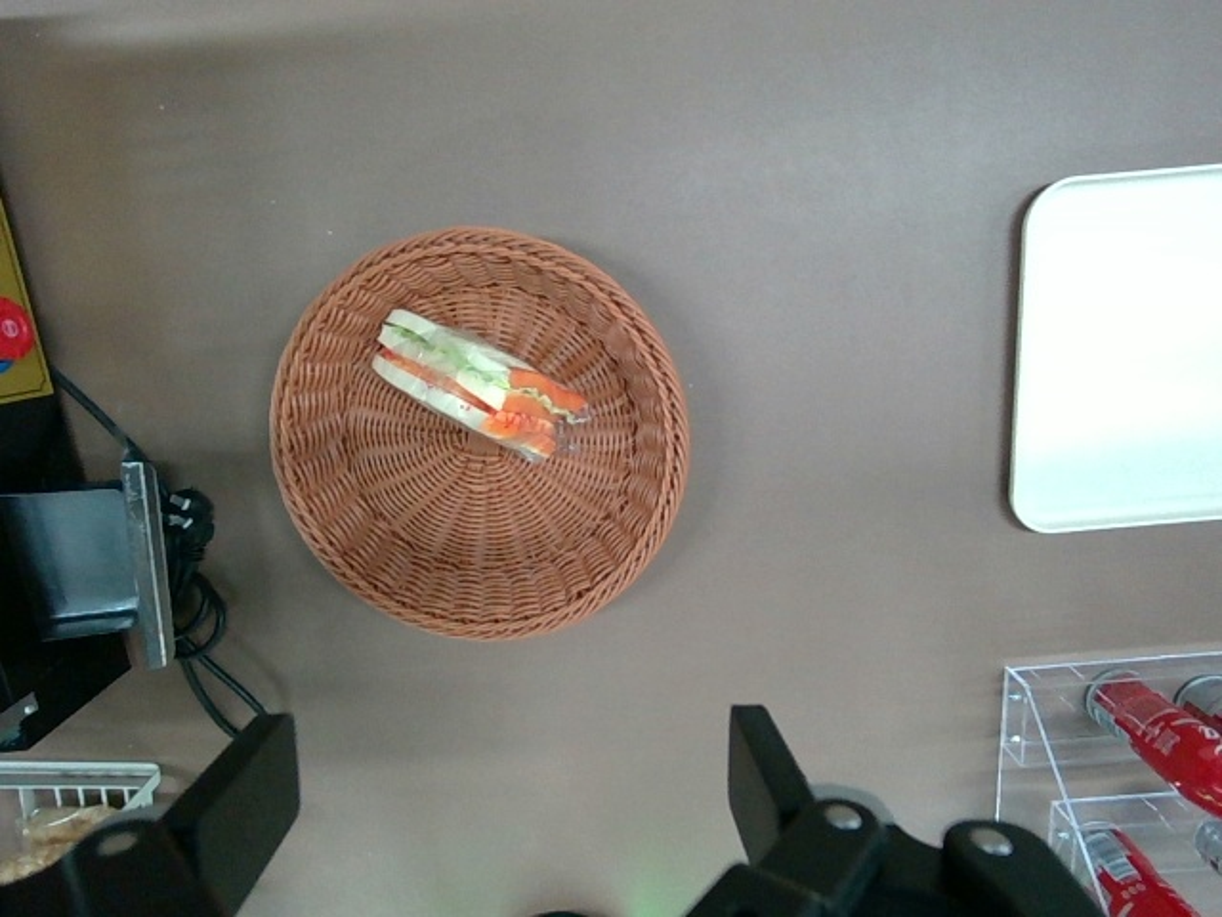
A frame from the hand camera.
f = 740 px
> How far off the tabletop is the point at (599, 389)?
0.015m.
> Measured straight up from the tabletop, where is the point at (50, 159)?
0.000m.
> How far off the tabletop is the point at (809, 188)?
0.000m.
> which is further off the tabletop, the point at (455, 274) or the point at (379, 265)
The point at (379, 265).
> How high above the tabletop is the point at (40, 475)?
0.036m.
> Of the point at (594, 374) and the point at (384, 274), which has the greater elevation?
The point at (384, 274).
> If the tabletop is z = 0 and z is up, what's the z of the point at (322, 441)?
0.028m.
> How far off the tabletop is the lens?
0.562m.
